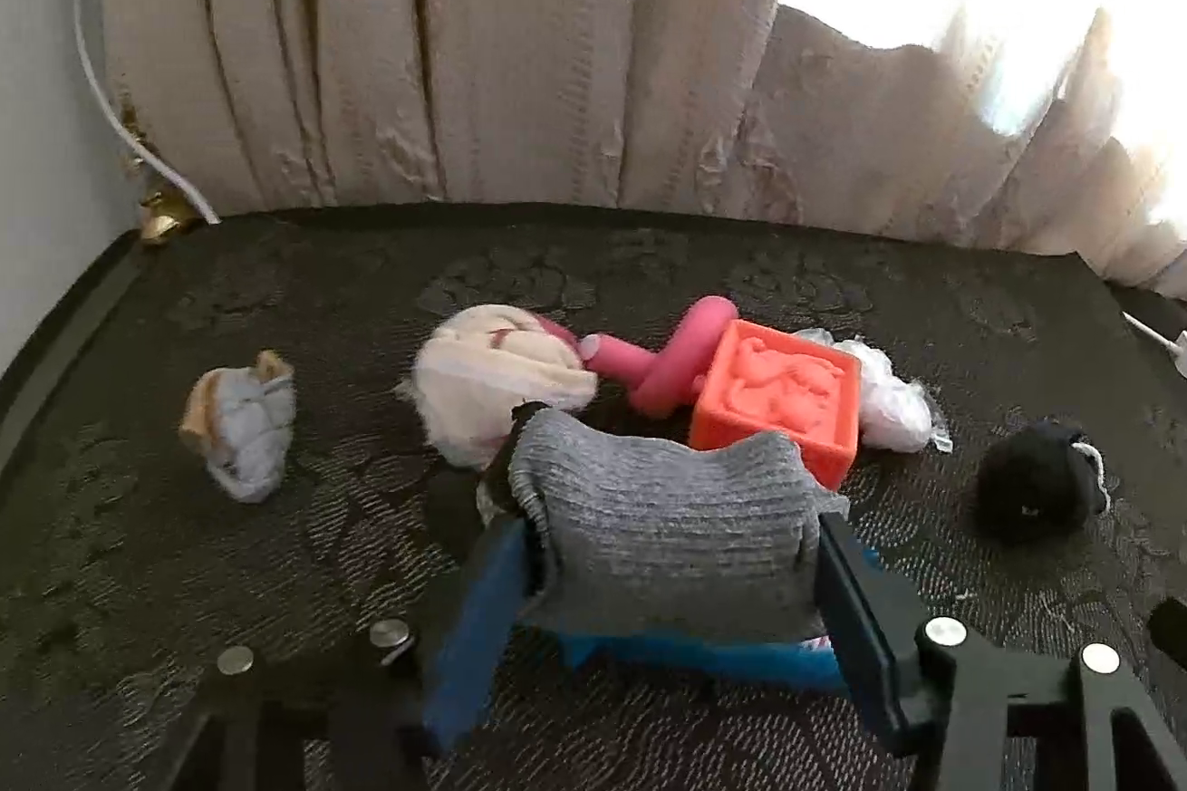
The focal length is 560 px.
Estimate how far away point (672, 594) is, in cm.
11.3
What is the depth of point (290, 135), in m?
0.282
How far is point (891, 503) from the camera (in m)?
0.213
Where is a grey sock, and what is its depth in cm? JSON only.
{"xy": [661, 537], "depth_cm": 11.2}
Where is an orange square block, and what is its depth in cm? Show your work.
Position in the image: (767, 378)
Opposite edges: (704, 380), (857, 425)
Span in pixels = sqrt((857 - 704)**2 + (425 - 380)**2) = 159 px
Physical span ~ 5.3 cm
Distance = focal length * physical span / span in pixels = 560 * 5.3 / 159 = 18.7 cm
